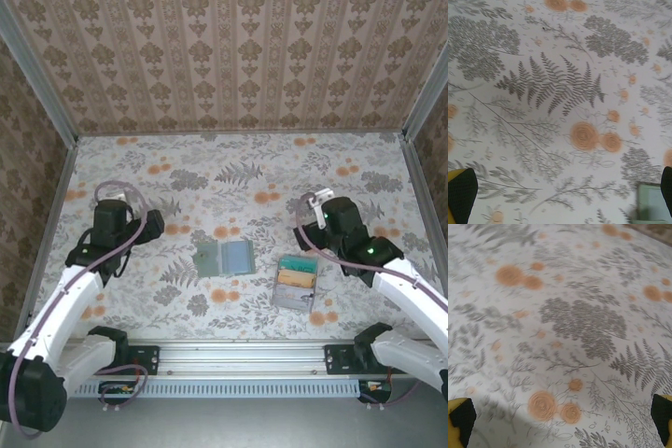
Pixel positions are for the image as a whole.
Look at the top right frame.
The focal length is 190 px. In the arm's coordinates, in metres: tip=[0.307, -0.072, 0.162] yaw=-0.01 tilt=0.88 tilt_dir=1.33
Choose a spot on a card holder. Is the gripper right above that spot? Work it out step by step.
Card holder: at (650, 205)
Going straight down, the gripper lands at: (535, 182)
Gap right in the picture ~ 0.148 m
Gap up in the picture ~ -0.030 m
Picture right, in the arm's axes = (cos(yaw), sin(yaw)) = (cos(-0.01), sin(-0.01)) = (1.000, -0.010)
Picture up, in the arm's axes = (-sin(yaw), cos(yaw)) = (0.010, 1.000)
Move = gap right * picture right + gap up * picture up = 0.148 * (1.000, -0.010) + (-0.030) * (0.010, 1.000) = (0.148, -0.031) m
Target = tip + move = (0.307, -0.072) + (0.148, -0.031) = (0.455, -0.103) m
Distance to move = sqrt(0.148**2 + (-0.031)**2) = 0.151 m
Lined up (within 0.02 m)? 0.151 >= 0.02, so no
